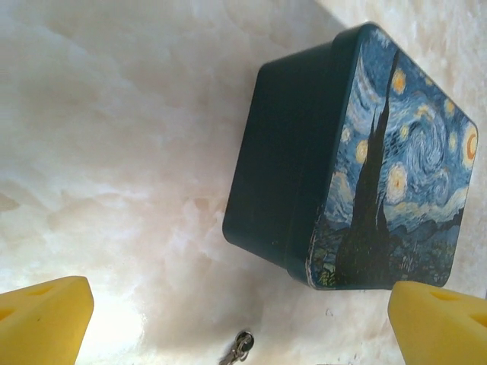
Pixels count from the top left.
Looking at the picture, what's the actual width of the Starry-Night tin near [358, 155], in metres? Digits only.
0.126
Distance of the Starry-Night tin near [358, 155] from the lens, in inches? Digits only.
5.6
